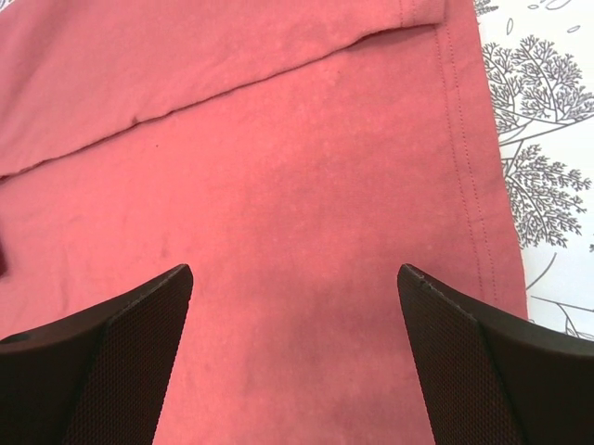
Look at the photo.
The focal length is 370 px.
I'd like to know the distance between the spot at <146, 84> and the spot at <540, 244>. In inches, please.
10.0 inches
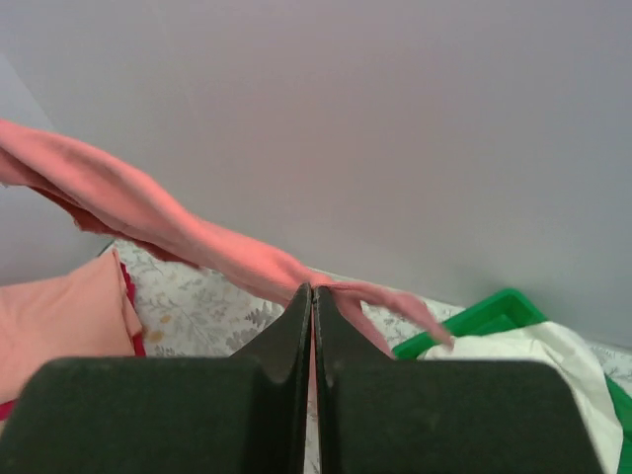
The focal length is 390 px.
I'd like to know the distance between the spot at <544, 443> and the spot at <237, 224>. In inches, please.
33.1 inches
